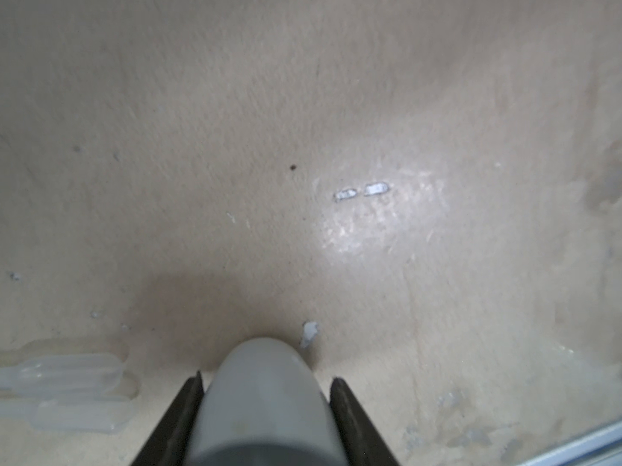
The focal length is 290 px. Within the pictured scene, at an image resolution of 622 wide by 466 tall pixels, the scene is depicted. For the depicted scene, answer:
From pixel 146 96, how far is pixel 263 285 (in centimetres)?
6.2

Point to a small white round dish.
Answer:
(260, 410)

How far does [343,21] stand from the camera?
75 mm

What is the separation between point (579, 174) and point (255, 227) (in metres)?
0.102

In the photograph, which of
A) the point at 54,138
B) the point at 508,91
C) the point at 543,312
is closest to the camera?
the point at 54,138

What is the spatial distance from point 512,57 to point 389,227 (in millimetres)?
53

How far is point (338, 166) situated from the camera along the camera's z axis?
3.42 inches

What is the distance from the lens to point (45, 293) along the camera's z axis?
3.18 inches

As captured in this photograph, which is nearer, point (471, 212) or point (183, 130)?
point (183, 130)

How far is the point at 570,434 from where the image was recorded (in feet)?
0.471

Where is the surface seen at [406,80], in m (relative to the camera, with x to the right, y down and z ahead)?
(0.025, -0.039, 0.083)

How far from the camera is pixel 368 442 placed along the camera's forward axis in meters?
0.069

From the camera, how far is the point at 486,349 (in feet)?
0.393

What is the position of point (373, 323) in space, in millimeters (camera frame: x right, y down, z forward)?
(21, 30, 107)

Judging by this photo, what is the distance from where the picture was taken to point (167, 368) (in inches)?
3.83

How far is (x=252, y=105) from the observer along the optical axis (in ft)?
0.252

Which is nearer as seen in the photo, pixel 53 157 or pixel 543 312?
pixel 53 157

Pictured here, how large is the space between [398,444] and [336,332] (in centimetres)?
6.2
